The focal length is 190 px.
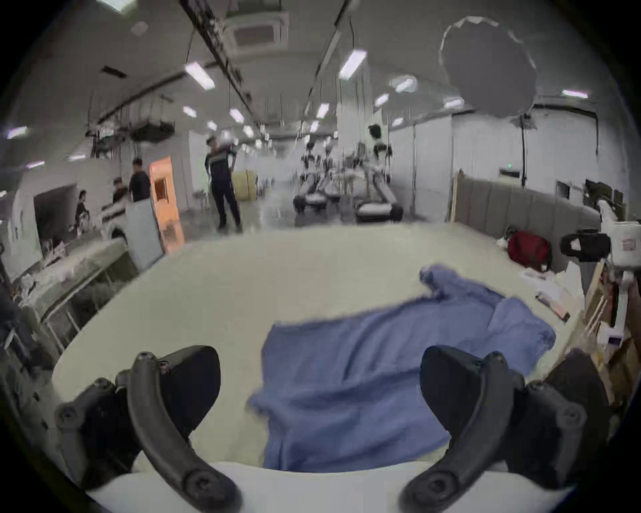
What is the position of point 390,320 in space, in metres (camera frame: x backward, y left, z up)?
(-0.390, -0.156, -0.142)

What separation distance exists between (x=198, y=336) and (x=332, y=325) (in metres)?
0.319

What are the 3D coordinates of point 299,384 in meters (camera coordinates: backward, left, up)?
(-0.263, 0.034, -0.208)

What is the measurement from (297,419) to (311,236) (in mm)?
876

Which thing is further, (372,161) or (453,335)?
(372,161)

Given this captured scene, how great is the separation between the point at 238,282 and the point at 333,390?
47.5 centimetres

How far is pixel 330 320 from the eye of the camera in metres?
0.413

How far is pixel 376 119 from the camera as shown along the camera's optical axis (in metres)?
3.142

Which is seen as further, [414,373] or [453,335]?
[453,335]

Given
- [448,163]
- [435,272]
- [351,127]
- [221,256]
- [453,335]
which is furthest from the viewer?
[351,127]

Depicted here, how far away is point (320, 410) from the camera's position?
0.220 metres

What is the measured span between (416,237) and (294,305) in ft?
2.530

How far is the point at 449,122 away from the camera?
1921 mm

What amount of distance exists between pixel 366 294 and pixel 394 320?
0.419 feet

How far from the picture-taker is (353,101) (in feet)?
15.499

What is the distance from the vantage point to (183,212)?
18.922 ft

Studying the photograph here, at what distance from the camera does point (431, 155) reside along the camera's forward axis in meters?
2.557

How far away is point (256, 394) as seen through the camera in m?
0.245

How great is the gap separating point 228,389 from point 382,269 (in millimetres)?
565

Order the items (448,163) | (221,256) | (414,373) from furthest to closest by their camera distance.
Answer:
(448,163)
(221,256)
(414,373)

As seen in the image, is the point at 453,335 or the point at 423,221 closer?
the point at 453,335

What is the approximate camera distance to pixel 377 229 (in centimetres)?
109.7

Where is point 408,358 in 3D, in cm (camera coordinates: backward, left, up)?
(-29.2, -16.0, -18.5)
